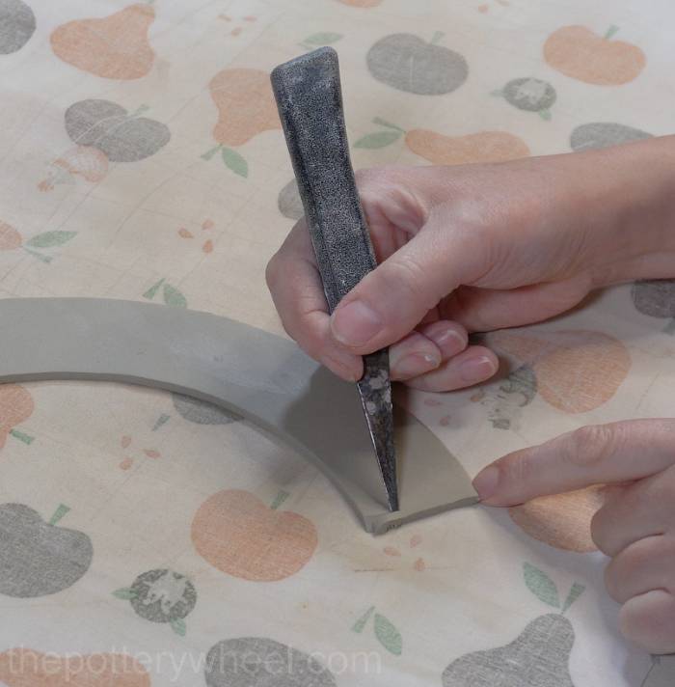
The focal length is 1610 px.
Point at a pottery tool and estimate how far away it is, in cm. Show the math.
Location: (334, 217)
Endpoints: (303, 55), (395, 507)
Size in pixels = √((395 - 303)² + (507 - 55)²) = 461 px
Real size ≈ 17.5 cm
Distance = focal length · real size / size in pixels = 1610 · 17.5 / 461 = 61.1 cm
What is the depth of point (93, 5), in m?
0.81
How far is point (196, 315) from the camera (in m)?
0.67
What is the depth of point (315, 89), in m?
0.61
